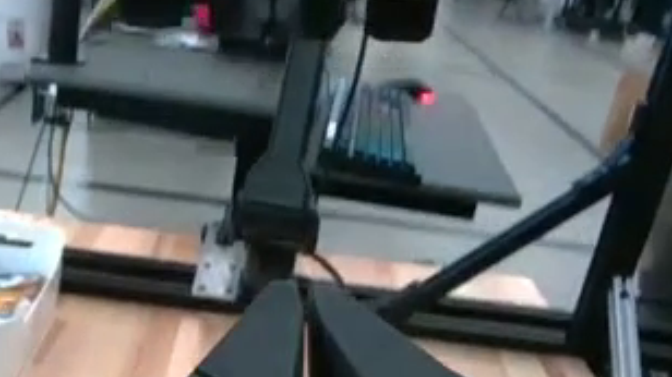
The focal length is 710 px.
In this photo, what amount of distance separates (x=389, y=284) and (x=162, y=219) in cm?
204.1

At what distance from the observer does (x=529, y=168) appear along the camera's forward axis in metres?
3.746

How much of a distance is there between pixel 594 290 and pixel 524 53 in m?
4.870

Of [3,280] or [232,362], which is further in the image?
[3,280]

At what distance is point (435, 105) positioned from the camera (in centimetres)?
147.0

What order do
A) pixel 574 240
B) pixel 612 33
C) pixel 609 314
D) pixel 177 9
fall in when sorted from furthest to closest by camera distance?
pixel 612 33 > pixel 574 240 > pixel 609 314 > pixel 177 9

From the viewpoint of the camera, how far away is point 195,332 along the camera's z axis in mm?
735

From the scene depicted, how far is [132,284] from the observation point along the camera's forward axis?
771mm

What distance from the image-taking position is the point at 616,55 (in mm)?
5761

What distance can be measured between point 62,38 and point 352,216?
1.951 m

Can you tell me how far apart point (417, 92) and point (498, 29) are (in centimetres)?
408.8

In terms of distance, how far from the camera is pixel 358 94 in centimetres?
136.8

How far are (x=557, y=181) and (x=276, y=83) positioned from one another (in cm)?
275.0

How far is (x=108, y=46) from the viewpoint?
1.225 meters

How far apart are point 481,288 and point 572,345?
0.437ft

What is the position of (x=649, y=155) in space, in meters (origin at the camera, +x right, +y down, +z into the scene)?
(0.304, -0.032, 0.740)

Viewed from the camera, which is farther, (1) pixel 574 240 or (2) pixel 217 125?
(1) pixel 574 240

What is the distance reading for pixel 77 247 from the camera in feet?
2.786

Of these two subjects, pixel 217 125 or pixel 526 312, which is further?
pixel 217 125

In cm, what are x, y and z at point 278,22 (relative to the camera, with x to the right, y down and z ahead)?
(-3.1, -8.7, 36.9)

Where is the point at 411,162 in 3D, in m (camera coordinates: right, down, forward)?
(0.109, -0.039, 1.093)

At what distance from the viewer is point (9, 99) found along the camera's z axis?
12.660 feet

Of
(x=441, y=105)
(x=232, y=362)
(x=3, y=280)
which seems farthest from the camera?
(x=441, y=105)
